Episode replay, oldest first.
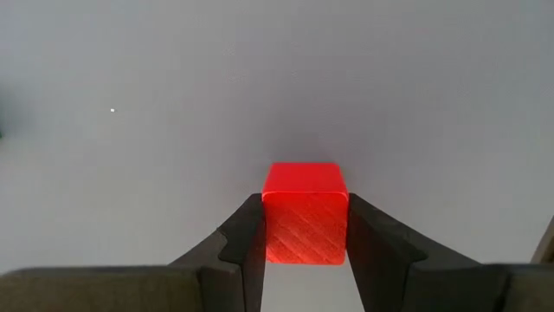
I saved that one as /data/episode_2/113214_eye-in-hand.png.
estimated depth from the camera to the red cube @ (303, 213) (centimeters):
9.4
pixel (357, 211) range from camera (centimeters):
8.7
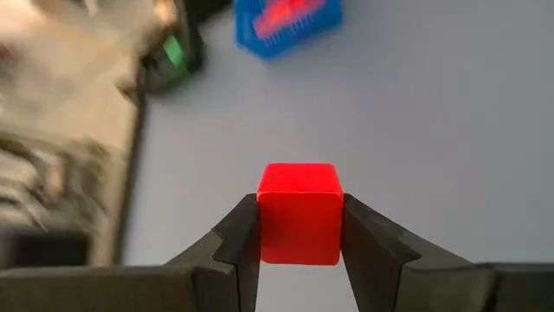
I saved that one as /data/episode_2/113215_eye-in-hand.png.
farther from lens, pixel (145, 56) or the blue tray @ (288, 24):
pixel (145, 56)
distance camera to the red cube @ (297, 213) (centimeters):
9.5
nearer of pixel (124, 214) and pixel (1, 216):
pixel (124, 214)
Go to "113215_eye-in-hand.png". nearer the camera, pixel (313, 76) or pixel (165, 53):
pixel (313, 76)
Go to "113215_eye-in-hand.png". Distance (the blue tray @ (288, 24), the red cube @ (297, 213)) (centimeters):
31.9
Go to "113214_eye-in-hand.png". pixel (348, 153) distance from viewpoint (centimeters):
11.6
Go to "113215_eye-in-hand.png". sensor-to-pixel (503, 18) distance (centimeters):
25.8
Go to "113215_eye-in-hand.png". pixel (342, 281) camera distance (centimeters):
26.0
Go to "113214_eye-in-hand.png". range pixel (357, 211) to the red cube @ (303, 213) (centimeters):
1.8
